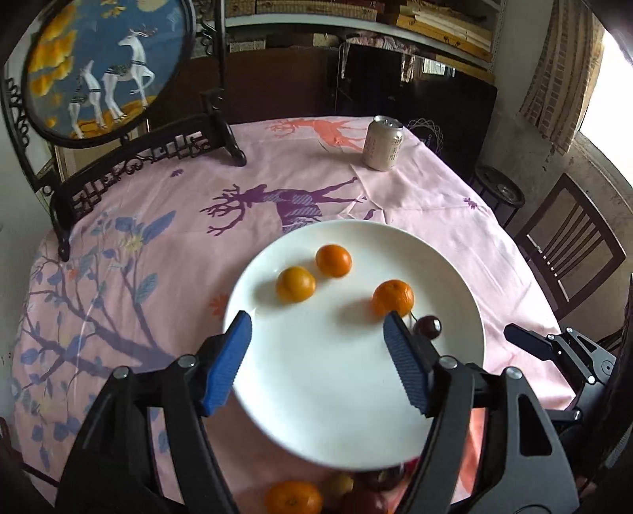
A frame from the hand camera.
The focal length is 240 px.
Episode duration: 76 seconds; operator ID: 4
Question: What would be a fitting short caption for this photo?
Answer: Robot grippers over a plate of fruit

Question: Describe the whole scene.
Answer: A round white plate with small orange fruits and a dark cherry sits on a pink cloth printed with deer and branches. Black grippers with blue pads reach in from the bottom, and a can stands toward the back of the table. Around it are a wooden chair, a stool, shelves and a bright window.

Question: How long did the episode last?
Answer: 76 seconds

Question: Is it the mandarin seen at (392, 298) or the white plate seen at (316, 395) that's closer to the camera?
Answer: white plate

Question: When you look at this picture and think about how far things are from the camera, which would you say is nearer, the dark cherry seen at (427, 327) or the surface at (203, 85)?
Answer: dark cherry seen at (427, 327)

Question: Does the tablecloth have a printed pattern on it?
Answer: Yes

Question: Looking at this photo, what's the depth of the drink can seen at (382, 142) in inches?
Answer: 15

